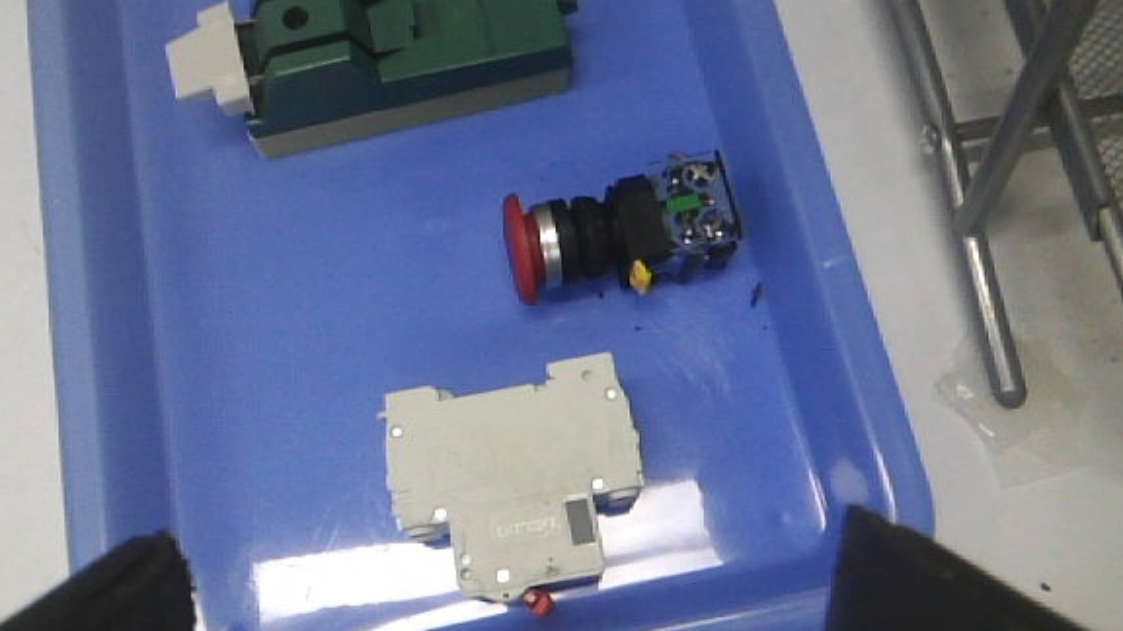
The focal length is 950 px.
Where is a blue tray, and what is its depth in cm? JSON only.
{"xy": [242, 298], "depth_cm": 35.5}
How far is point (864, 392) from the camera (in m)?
0.302
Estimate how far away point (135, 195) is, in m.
0.366
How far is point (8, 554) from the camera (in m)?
0.339
